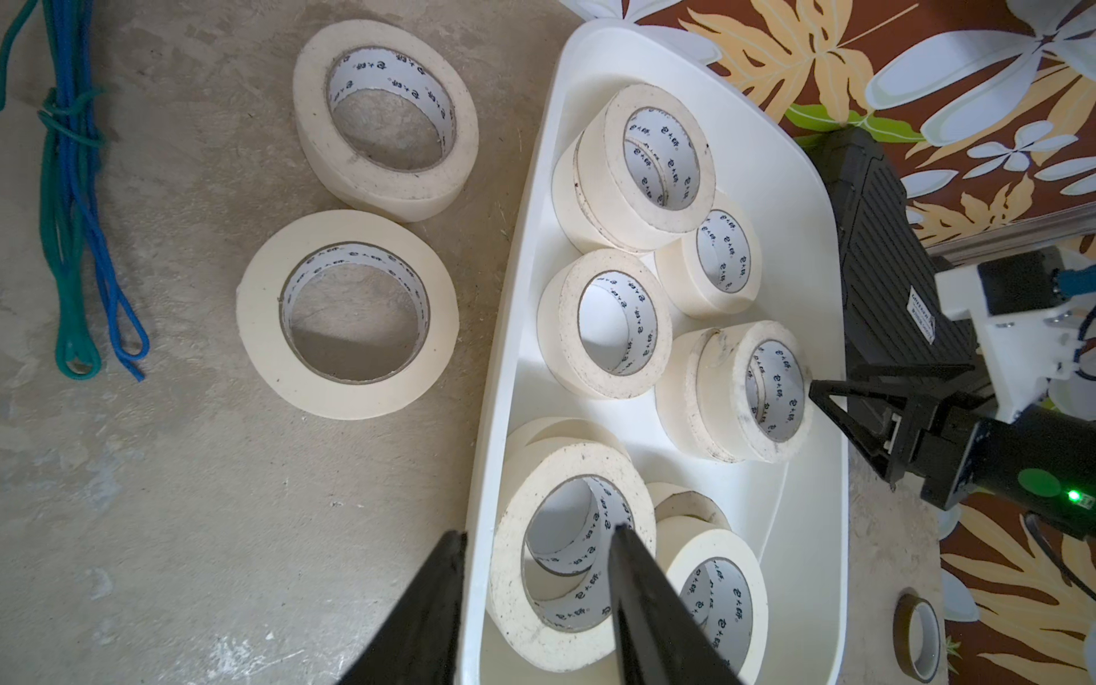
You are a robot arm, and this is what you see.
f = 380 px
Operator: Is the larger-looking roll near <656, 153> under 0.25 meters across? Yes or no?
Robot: yes
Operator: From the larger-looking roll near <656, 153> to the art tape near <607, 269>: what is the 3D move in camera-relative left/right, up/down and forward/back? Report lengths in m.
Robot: 0.05 meters to the left, 0.10 meters down, 0.04 meters back
